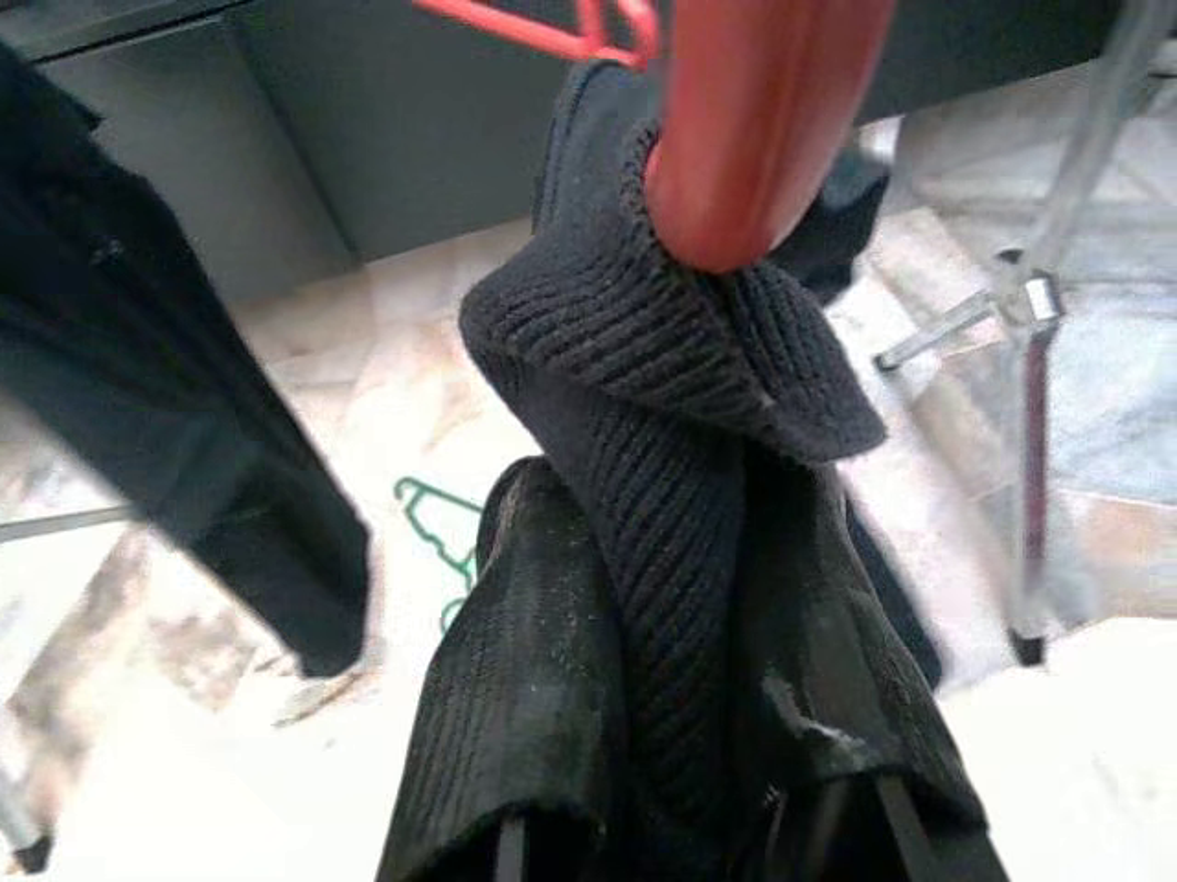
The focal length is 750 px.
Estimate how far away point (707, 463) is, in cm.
6.2
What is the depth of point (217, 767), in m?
0.788
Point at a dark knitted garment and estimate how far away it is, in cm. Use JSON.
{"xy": [644, 368], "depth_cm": 6.0}
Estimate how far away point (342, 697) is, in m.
0.806
